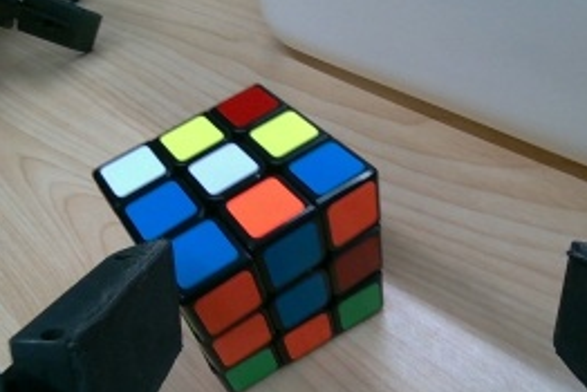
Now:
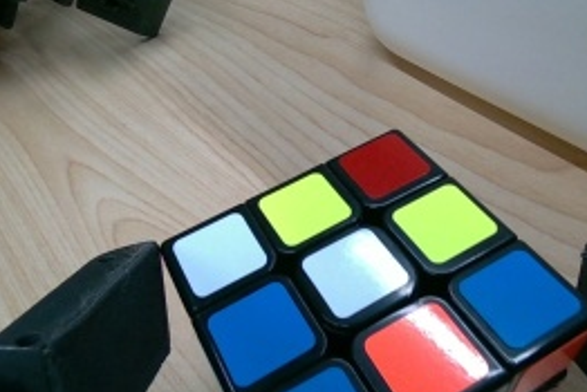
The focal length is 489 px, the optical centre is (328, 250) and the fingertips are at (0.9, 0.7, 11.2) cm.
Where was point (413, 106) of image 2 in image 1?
[307, 87]
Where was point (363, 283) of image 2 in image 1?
[228, 173]
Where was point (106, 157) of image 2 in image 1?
[54, 151]
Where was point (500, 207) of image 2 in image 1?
[373, 153]
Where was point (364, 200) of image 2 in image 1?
[232, 128]
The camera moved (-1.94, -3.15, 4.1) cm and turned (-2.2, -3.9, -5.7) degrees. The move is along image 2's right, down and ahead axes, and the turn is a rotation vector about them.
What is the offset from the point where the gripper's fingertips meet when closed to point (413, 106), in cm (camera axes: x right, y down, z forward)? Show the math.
Match in image 1: (307, 87)
Lens distortion: small
With the camera's turn undone = (307, 87) rotated by (2.2, 3.9, 5.7) degrees = (358, 66)
Disparity in x = 358 - 413 = -55 px
Pixels from centre = 358 - 328 = 30 px
Depth = (focal length * move right - pixels from centre * move ahead) / disparity = (489 * (-1.94) - 30 * 4.1) / (-55) = (-948.66 - 123) / (-55) = -1071.66 / (-55) = 19.5 cm
Right of the camera = (x - centre x) * depth / focal length = (413 - 328) * 19.5 / 489 = 3.4 cm
Down from the camera = (y - centre y) * depth / focal length = (106 - 250) * 19.5 / 489 = -5.7 cm
Offset = (right, down, depth) - fingertips = (3.4, -5.7, 19.5) - (0.9, 0.7, 11.2) = (2.5, -6.4, 8.3) cm
Would closing now pinch that exact spot? no
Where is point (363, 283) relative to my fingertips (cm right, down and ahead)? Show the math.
Match in image 1: (228, 173)
Lens distortion: small
With the camera's turn undone = (228, 173) rotated by (2.2, 3.9, 5.7) degrees = (271, 147)
Disparity in y = 147 - 283 = -136 px
Pixels from centre = 147 - 250 = -103 px
Depth = (focal length * move down - pixels from centre * move ahead) / disparity = (489 * (-3.15) - (-103) * 4.1) / (-136) = (-1540.35 - (-422.3)) / (-136) = -1118.05 / (-136) = 8.2 cm
Right of the camera = (x - centre x) * depth / focal length = (363 - 328) * 8.2 / 489 = 0.6 cm
Down from the camera = (y - centre y) * depth / focal length = (283 - 250) * 8.2 / 489 = 0.6 cm
Offset = (right, down, depth) - fingertips = (0.6, 0.6, 8.2) - (0.9, 0.7, 11.2) = (-0.3, -0.1, -3.0) cm
Would closing now pinch that exact spot? maybe
